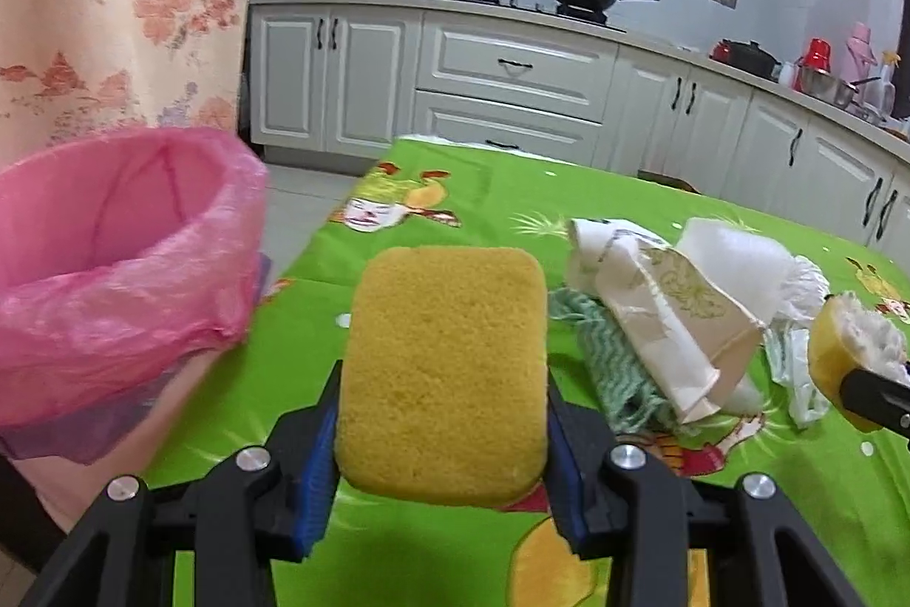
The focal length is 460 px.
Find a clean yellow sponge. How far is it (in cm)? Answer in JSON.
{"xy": [441, 419], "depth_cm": 9.2}
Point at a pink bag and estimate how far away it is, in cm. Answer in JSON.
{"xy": [67, 282], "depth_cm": 12.1}
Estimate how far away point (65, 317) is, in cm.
11.3
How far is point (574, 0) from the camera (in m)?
1.601
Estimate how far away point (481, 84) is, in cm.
163.7
